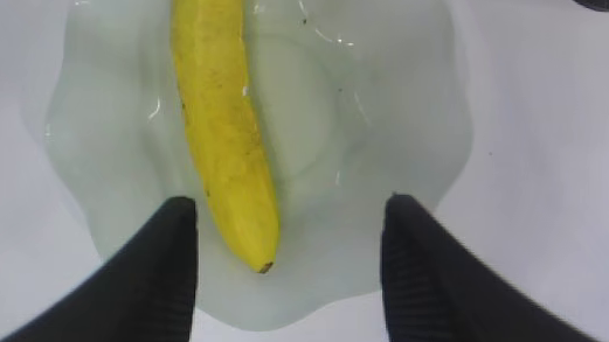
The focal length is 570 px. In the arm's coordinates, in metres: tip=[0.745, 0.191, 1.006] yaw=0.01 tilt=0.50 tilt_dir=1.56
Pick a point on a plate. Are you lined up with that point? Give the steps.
Plate: pixel (396, 117)
Where the gripper would land: (279, 188)
Error right in the picture ≈ 0.069 m
Error up in the picture ≈ 0.042 m
Picture right, in the arm's axes = (cos(yaw), sin(yaw)) = (cos(0.01), sin(0.01)) = (1.000, 0.010)
Picture up, in the arm's axes = (-sin(yaw), cos(yaw)) = (-0.010, 1.000)
Move = error right × picture right + error up × picture up = 0.069 × (1.000, 0.010) + 0.042 × (-0.010, 1.000) = (0.069, 0.043) m
New position = tip + move = (0.745, 0.191) + (0.069, 0.043) = (0.814, 0.234) m
Distance to move = √(0.069² + 0.043²) = 0.081 m
Lined up (within 0.02 m)? 0.081 ≥ 0.02, so no
